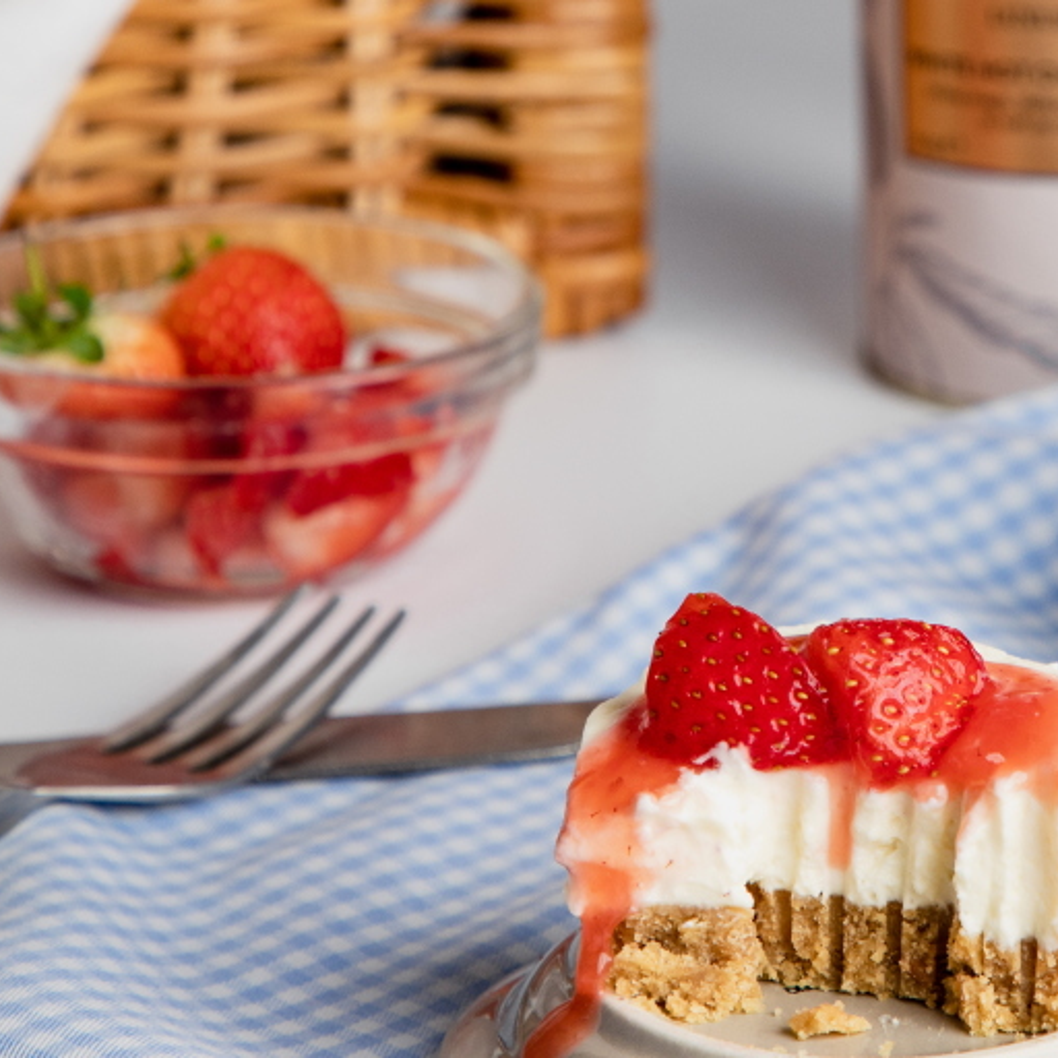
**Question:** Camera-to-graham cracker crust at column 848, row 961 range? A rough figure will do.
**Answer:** 38cm.

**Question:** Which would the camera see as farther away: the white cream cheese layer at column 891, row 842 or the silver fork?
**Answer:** The silver fork.

